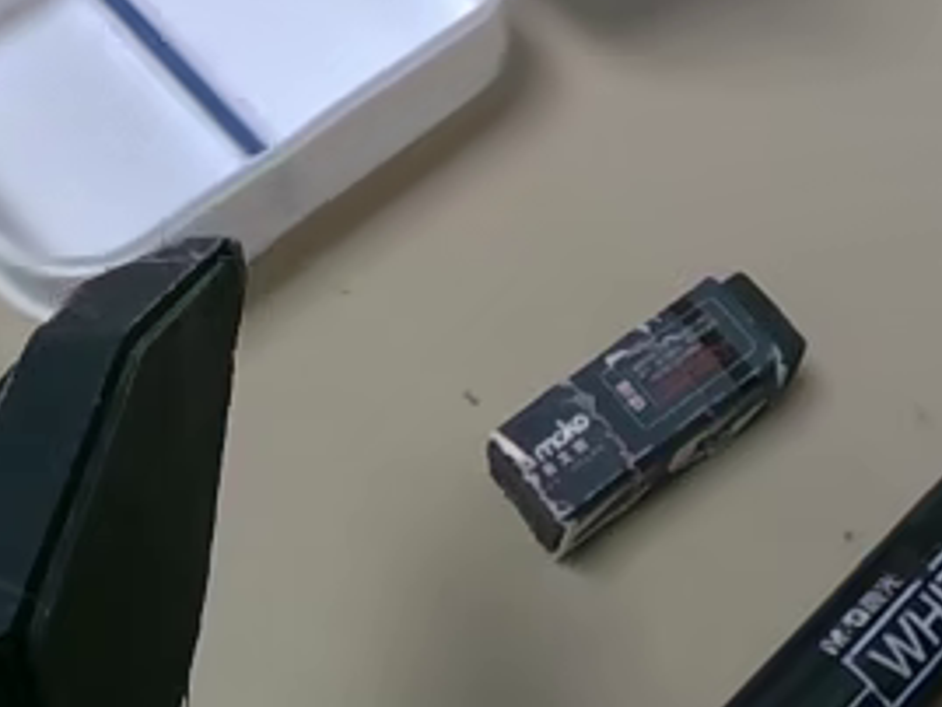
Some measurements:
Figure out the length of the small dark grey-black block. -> Roughly 43 mm at its longest.
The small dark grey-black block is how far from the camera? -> Around 176 mm.
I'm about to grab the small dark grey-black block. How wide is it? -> It measures about 18 mm.
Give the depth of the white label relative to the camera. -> Somewhere near 162 mm.
